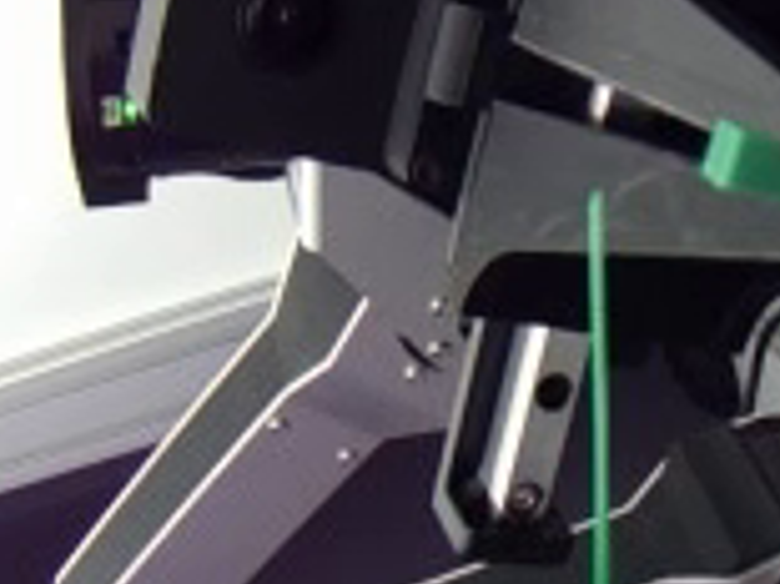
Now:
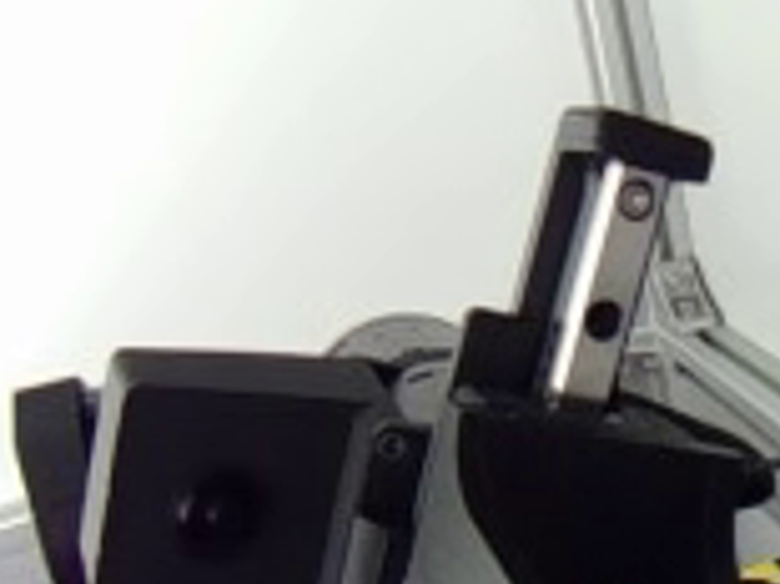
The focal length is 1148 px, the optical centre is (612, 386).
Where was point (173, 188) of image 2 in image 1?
hidden
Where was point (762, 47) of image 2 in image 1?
out of view
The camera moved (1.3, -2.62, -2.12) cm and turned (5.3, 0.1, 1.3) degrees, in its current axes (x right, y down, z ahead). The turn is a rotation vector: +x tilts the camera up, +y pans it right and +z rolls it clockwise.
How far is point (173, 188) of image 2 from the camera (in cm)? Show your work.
In image 1: hidden, so can't triangulate
Depth by eye ~ 71.5 cm
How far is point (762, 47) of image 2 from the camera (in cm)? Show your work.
In image 1: out of view, so can't triangulate
Depth by eye ~ 59.4 cm
